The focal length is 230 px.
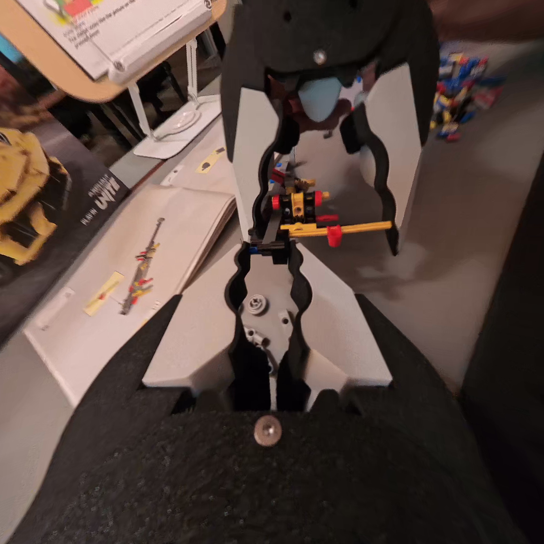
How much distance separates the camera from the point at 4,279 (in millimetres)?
282

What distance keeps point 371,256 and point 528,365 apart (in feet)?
0.36

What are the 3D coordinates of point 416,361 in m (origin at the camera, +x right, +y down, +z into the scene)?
(0.043, 0.027, 0.069)

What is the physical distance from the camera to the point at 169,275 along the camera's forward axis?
25.5 centimetres

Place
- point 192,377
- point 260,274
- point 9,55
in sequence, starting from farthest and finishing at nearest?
point 9,55 → point 260,274 → point 192,377

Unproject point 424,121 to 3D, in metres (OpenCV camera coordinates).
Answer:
(0.080, -0.079, 0.121)

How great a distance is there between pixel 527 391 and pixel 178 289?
10.20 inches

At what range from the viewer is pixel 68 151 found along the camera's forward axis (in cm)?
33.0

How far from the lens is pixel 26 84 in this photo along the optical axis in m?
1.05

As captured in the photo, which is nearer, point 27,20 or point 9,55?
point 27,20

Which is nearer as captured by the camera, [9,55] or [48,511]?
[48,511]

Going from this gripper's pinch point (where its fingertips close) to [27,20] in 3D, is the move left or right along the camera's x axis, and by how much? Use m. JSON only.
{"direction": "left", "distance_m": 0.297}

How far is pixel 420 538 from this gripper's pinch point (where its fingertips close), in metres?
0.13

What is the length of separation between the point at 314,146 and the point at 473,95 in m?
0.17

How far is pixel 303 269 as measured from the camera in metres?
0.11

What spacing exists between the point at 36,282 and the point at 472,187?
20.17 inches

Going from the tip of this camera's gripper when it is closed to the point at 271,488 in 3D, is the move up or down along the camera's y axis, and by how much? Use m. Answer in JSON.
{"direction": "down", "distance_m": 0.054}

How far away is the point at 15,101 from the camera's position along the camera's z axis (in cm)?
28.1

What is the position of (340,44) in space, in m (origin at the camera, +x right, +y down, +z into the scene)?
(0.034, -0.111, 0.112)

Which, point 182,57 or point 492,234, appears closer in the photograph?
point 492,234

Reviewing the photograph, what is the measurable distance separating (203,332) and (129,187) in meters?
0.46

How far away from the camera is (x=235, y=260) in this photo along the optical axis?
0.12 meters

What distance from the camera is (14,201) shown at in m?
0.28

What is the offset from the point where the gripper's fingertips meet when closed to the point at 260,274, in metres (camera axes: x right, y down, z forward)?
(-0.011, 0.017, 0.068)

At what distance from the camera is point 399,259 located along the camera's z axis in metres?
0.18

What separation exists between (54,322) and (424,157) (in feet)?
1.50

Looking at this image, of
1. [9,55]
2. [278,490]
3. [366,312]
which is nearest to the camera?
[278,490]
